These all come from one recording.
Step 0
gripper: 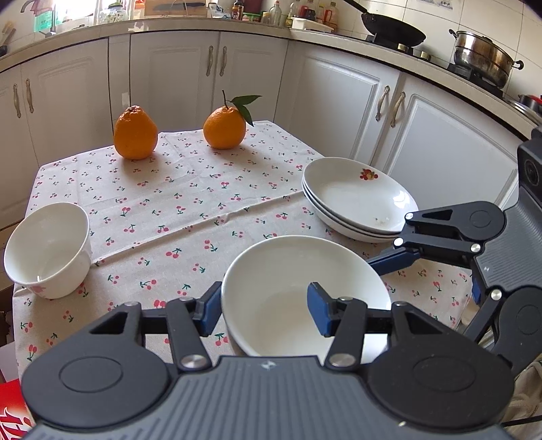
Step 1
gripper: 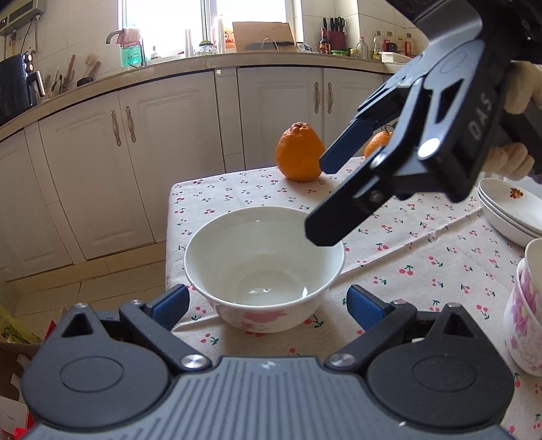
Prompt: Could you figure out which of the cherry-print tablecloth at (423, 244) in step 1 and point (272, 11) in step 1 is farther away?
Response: That's point (272, 11) in step 1.

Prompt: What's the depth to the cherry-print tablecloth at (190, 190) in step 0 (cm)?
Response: Its depth is about 35.5 centimeters.

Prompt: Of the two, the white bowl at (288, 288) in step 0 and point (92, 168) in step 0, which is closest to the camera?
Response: The white bowl at (288, 288) in step 0 is the nearer one.

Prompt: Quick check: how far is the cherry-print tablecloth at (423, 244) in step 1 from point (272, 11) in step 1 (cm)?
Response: Estimated: 169.4 centimeters.

